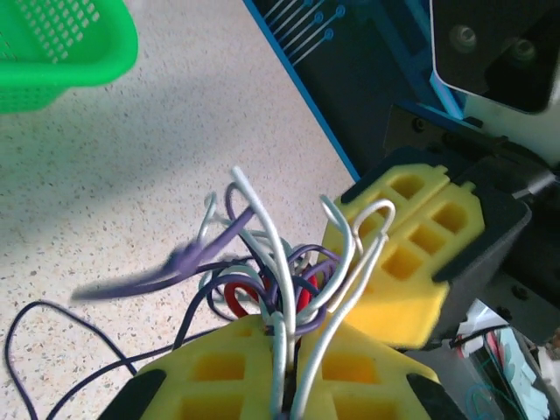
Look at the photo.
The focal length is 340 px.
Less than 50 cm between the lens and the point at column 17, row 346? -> Yep.
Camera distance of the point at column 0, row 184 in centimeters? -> Looks like 24.7 cm.
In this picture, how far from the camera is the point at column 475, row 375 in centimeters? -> 67.4 cm.
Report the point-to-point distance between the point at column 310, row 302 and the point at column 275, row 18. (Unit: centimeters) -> Just about 71.9 cm.
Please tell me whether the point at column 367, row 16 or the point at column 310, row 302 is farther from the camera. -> My answer is the point at column 367, row 16.
